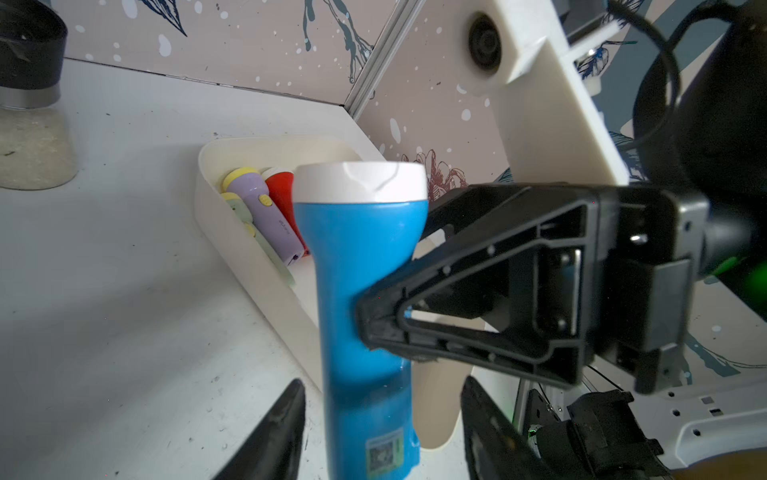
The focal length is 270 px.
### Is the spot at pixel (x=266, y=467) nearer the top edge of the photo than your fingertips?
No.

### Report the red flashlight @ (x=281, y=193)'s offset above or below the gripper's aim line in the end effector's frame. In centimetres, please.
Down by 2.5 cm.

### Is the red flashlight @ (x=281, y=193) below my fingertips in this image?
No.

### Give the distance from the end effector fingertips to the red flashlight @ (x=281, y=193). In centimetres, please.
30.5 cm.

